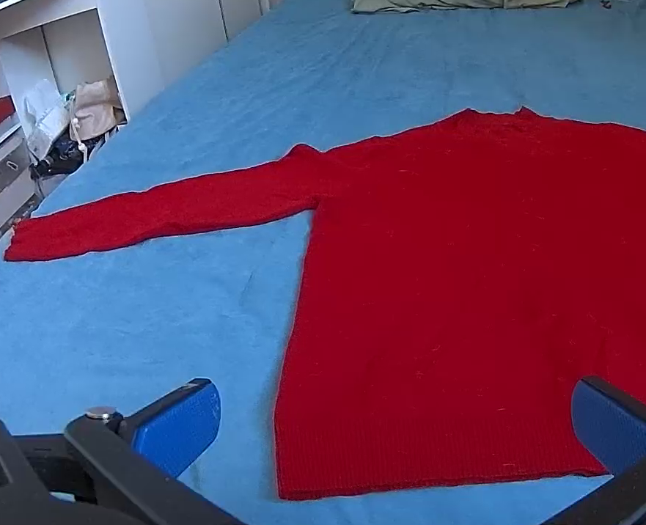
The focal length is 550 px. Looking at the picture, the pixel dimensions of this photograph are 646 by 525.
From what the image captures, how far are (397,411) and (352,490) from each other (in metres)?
0.072

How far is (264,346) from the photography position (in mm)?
469

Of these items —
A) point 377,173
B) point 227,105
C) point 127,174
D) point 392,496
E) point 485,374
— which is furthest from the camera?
point 227,105

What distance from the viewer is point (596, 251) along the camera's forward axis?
0.482 metres

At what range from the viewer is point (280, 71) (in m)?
1.054

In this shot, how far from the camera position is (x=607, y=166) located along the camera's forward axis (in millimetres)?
592

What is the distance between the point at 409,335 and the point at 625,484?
1.251 feet

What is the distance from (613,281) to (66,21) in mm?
1381

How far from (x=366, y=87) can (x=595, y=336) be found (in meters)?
0.658

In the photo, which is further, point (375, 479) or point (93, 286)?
point (93, 286)

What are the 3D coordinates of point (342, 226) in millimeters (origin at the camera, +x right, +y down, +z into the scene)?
(20, -38, 592)

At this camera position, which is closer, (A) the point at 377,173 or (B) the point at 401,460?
(B) the point at 401,460

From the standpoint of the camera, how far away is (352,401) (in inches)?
15.80

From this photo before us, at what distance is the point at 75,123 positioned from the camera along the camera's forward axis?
1.223m

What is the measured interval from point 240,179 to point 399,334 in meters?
0.358

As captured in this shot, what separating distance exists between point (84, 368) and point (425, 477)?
324 mm

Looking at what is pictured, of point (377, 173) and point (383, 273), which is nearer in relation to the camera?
point (383, 273)

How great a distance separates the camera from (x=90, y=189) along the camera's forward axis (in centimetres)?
75.6

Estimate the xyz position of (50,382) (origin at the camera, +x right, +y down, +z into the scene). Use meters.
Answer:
(-0.261, 0.111, 0.464)

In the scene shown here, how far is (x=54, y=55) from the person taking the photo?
1.301 metres

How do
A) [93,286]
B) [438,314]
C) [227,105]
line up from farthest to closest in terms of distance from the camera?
[227,105], [93,286], [438,314]

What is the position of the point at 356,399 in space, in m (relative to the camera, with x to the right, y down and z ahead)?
(0.024, 0.103, 0.402)

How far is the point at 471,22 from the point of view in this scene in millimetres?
1223
